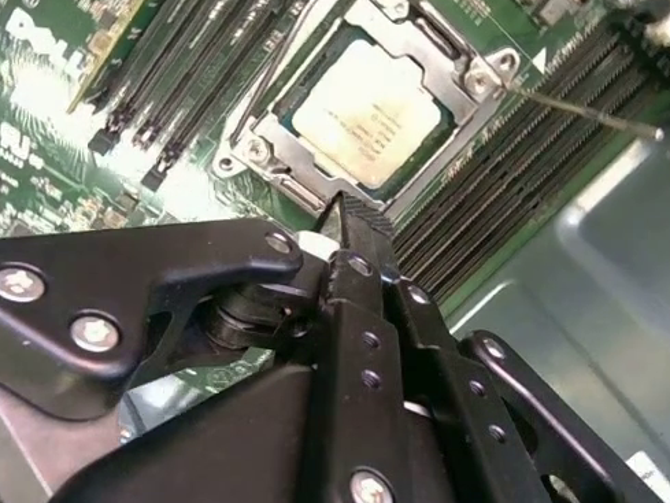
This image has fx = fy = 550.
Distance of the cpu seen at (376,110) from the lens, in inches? 7.7 inches
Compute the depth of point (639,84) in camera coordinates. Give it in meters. 0.208 meters
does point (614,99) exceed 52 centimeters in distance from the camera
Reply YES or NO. NO
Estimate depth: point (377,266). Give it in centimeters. 13.9 centimeters
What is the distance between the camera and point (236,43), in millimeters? 186 millimeters
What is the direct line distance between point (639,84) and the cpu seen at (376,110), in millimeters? 102 millimeters
